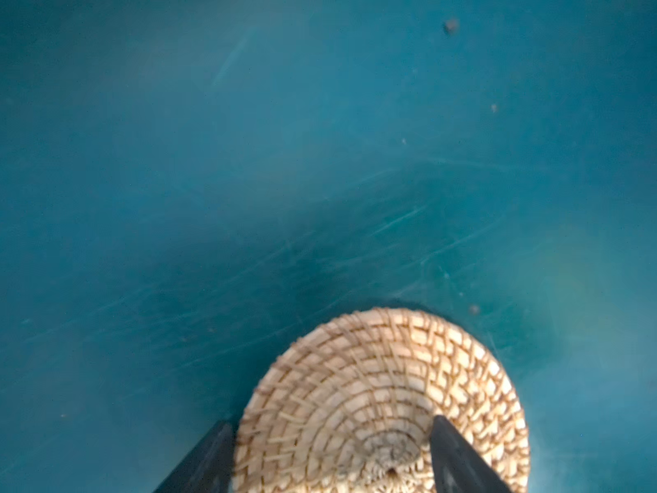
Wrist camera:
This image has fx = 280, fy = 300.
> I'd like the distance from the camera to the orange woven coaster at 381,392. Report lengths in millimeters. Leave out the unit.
84
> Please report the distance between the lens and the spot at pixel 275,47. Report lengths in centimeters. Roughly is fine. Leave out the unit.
10
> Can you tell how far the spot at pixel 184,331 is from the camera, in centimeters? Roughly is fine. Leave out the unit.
9
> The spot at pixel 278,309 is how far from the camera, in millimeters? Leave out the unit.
96
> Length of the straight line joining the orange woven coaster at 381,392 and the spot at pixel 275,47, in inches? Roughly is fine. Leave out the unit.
4
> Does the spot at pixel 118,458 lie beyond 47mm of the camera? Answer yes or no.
Yes
